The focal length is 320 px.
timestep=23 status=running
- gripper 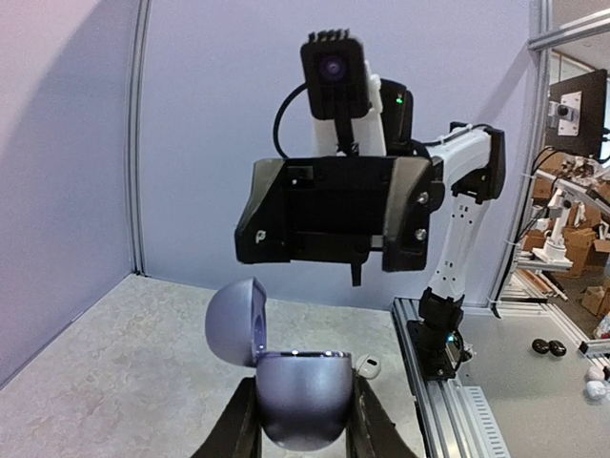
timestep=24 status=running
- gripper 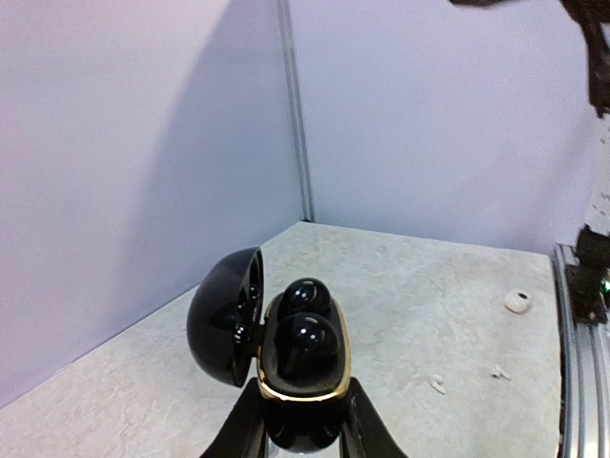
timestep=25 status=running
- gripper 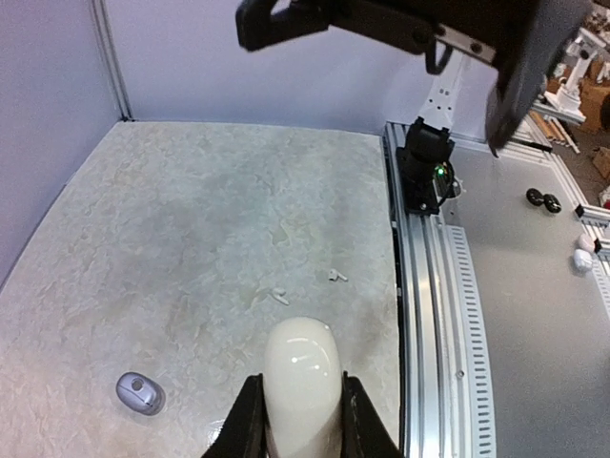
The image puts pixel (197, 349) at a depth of 40.3 centimetres.
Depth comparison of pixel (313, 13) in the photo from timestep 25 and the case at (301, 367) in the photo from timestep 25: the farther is pixel (313, 13) in the photo from timestep 25.
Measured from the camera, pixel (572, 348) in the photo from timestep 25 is 39.6 centimetres away.
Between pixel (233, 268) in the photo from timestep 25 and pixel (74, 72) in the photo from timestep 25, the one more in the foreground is pixel (233, 268) in the photo from timestep 25.
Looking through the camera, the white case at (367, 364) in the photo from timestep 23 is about 54.8 centimetres away.
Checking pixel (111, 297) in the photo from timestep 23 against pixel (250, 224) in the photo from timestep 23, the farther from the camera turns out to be pixel (111, 297) in the photo from timestep 23.
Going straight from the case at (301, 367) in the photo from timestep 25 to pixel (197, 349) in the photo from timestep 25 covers 37.9 centimetres.
